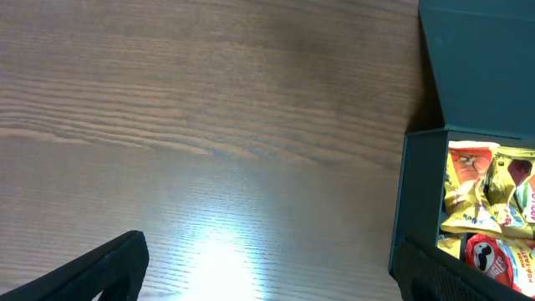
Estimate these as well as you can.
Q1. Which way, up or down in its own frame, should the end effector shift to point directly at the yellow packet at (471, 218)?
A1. For pointing at the yellow packet at (471, 218), the required vertical shift in the tool frame is down.

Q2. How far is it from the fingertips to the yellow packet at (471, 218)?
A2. The gap from the gripper tips to the yellow packet at (471, 218) is around 313 millimeters.

